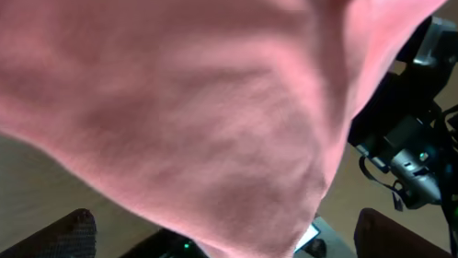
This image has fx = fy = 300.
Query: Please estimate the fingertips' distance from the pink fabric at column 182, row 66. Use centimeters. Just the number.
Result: 5.3
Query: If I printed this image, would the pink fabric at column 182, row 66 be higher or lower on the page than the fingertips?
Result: higher
